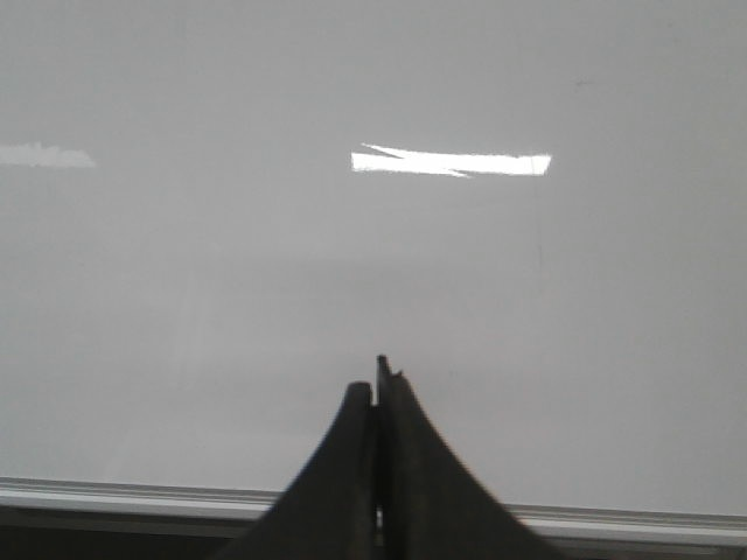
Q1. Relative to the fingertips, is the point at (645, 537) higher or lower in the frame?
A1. lower

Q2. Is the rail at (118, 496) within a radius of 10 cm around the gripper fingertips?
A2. no

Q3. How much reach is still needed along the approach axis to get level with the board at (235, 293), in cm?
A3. 22.1 cm

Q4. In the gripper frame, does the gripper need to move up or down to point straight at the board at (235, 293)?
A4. down

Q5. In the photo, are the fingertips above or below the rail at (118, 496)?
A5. above

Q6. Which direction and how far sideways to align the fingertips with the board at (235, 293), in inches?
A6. left by 3.4 in

